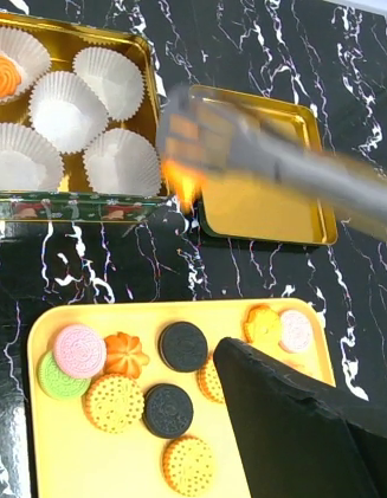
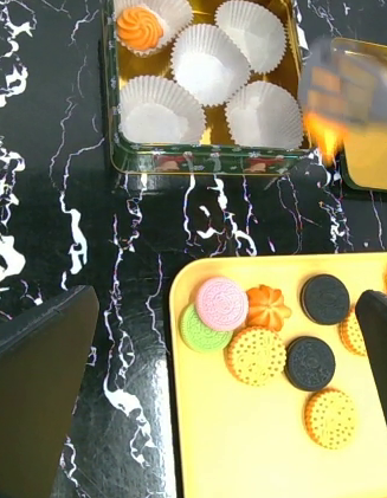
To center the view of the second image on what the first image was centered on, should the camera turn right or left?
right
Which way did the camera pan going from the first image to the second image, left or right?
left
